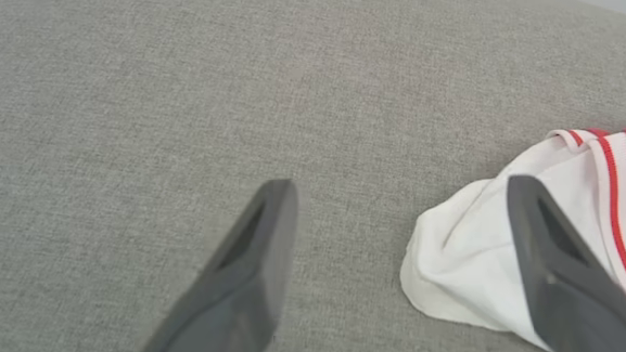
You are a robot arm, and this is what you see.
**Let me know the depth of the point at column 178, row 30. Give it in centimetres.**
32.1 cm

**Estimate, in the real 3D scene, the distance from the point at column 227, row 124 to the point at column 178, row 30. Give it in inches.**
3.2 in

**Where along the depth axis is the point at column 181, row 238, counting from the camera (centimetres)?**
24.2 cm

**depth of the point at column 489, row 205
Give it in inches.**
8.6 in

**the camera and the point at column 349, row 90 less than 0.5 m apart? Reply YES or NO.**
YES

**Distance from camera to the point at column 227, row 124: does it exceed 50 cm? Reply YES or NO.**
NO

